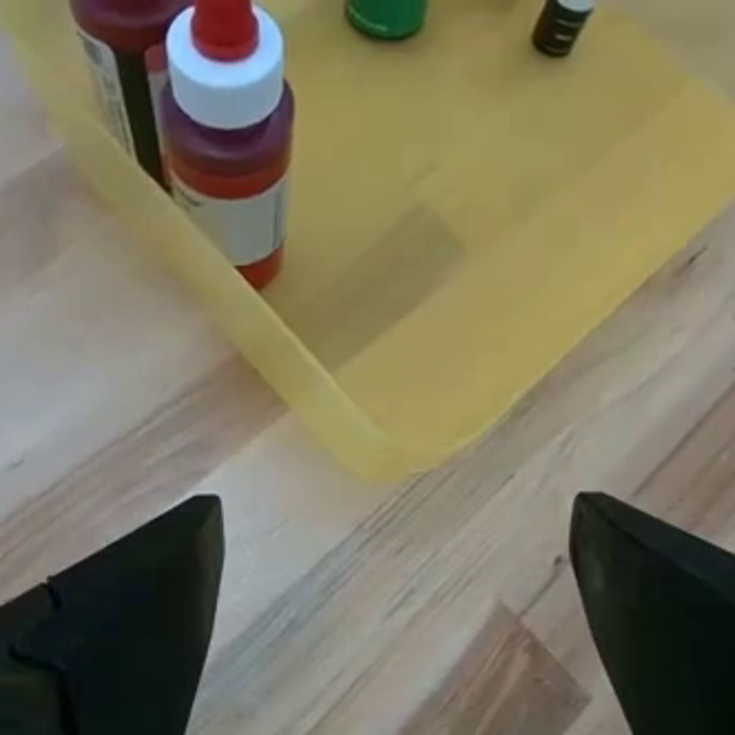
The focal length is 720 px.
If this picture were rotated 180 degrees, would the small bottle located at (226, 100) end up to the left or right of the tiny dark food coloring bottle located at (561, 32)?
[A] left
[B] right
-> B
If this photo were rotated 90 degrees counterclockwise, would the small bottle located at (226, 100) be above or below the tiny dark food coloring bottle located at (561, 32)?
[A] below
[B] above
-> A
